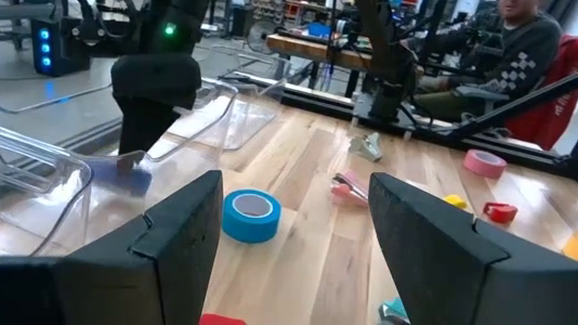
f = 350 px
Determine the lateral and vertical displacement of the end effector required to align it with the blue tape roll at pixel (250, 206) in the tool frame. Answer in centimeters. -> You'd move 2.8 cm left and 14.5 cm down.
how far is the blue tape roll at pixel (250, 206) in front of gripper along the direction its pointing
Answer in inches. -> 8.9 in ahead.
